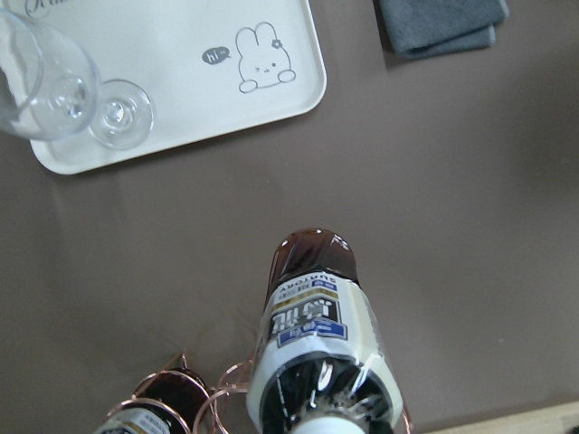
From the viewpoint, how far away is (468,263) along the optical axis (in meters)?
0.455

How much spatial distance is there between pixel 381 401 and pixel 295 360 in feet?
0.115

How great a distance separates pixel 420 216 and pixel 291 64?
8.21 inches

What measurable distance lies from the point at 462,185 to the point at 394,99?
0.383 ft

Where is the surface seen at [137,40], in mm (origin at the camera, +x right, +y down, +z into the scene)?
(-155, -178, 423)

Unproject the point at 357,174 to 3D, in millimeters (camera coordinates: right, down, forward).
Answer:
(71, -44, 442)

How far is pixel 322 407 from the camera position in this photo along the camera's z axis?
0.144m

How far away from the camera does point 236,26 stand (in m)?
0.423

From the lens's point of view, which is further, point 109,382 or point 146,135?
point 109,382

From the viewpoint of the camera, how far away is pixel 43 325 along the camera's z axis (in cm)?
45.0

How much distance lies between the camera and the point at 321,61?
16.51 inches

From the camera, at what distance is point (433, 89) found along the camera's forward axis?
1.427 ft

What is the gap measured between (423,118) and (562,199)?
17.5 cm

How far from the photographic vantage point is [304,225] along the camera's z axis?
1.463 feet

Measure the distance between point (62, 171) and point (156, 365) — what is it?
229 millimetres

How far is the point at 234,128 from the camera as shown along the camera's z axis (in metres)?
0.430

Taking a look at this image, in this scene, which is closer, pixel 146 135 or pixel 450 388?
pixel 146 135

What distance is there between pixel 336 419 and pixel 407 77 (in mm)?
378

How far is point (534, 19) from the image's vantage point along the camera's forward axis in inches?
16.96

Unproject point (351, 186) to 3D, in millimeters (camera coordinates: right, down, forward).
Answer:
(64, -31, 443)
